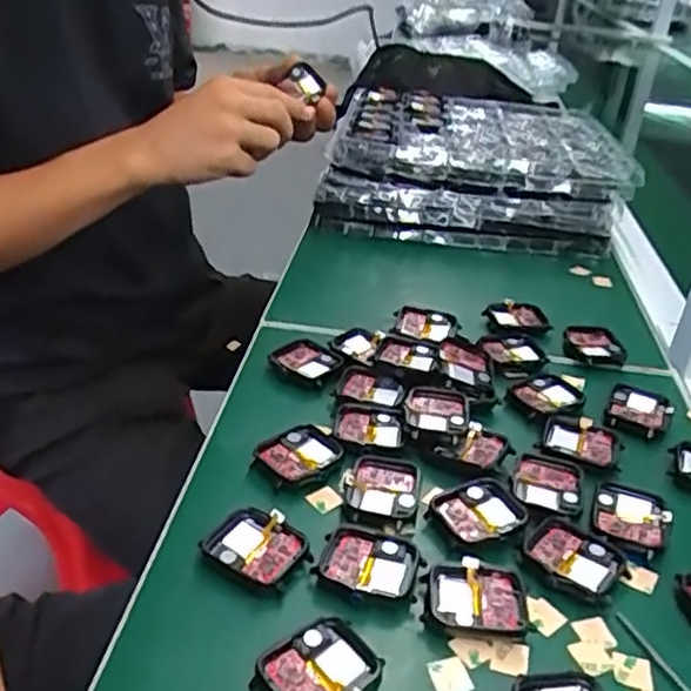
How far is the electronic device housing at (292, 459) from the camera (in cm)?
40.3
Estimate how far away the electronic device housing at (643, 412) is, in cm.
46.2
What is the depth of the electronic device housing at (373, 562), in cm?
33.9
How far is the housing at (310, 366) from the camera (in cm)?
48.5
